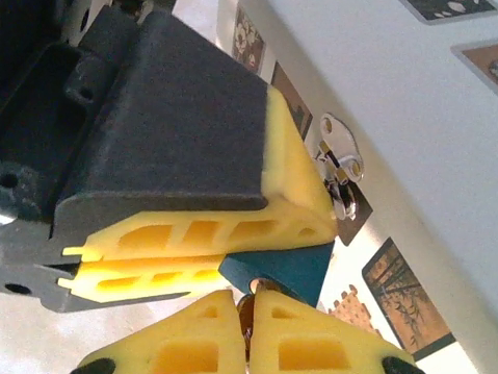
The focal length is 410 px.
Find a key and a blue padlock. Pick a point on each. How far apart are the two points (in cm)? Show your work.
Key: pixel (246, 317), depth ≈ 8.0 cm
Blue padlock: pixel (282, 270), depth ≈ 9.7 cm
Gap in the image plane ≈ 1.0 cm
Depth gap = 9.7 - 8.0 = 1.7 cm
Total distance = sqrt(gap in the image plane^2 + depth gap^2) = sqrt(1.0^2 + 1.7^2) = 2.0 cm
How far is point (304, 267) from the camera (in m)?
0.100
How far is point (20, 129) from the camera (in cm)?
7.4
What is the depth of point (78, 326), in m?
0.184
